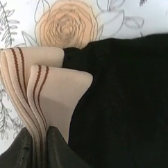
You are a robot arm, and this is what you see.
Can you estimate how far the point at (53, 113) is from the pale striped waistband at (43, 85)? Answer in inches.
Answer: 0.6 in.
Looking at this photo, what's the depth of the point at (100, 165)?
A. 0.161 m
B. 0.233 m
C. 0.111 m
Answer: A. 0.161 m
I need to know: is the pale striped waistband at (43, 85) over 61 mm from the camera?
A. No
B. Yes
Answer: B. Yes
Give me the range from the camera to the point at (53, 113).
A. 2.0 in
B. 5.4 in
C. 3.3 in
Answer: B. 5.4 in
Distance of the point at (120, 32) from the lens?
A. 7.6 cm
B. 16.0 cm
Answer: B. 16.0 cm
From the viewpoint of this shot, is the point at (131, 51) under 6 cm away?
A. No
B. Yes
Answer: A. No
